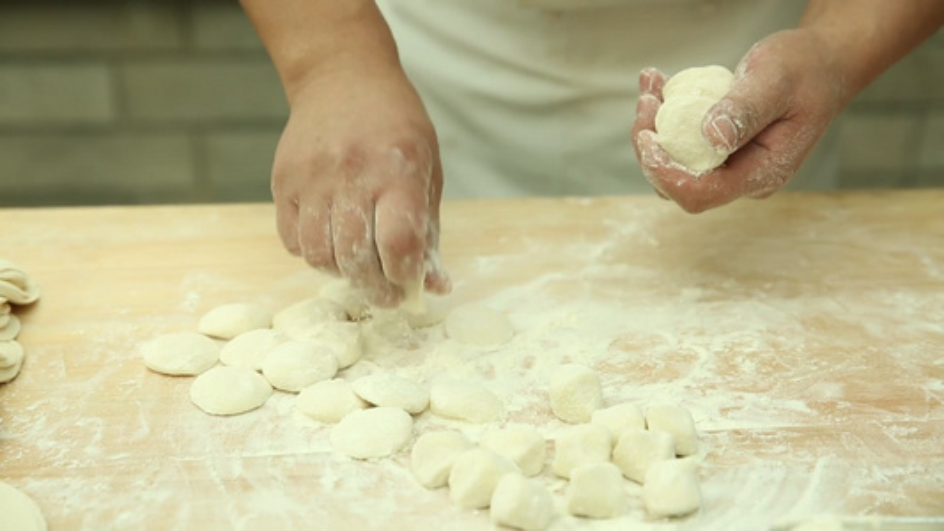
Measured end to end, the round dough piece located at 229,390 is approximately 42 mm.
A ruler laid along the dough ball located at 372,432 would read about 39 mm.
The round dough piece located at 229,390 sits 784 mm from the camera.
